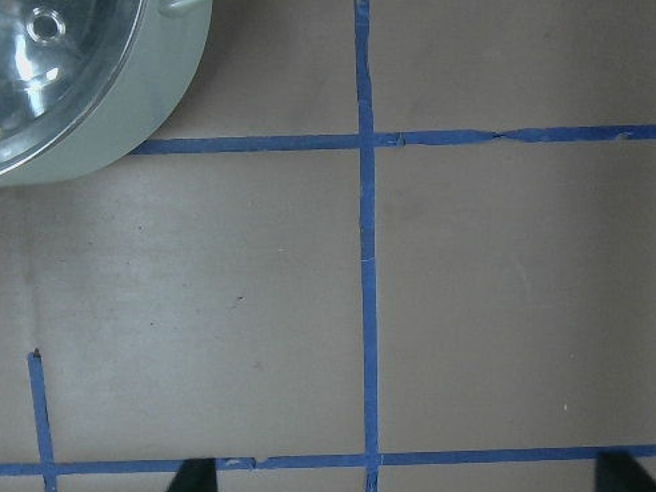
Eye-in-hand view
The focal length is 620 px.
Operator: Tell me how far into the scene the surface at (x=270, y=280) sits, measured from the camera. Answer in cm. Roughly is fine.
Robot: 45 cm
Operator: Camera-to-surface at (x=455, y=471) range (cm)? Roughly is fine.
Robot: 47 cm
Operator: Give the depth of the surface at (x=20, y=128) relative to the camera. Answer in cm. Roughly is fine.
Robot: 30 cm
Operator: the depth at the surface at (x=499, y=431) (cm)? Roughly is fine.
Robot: 46 cm
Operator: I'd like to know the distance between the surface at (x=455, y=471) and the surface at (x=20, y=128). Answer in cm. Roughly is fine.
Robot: 37 cm
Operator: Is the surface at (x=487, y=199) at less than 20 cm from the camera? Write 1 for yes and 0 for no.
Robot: 0
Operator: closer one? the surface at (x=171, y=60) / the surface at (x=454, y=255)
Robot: The surface at (x=171, y=60)
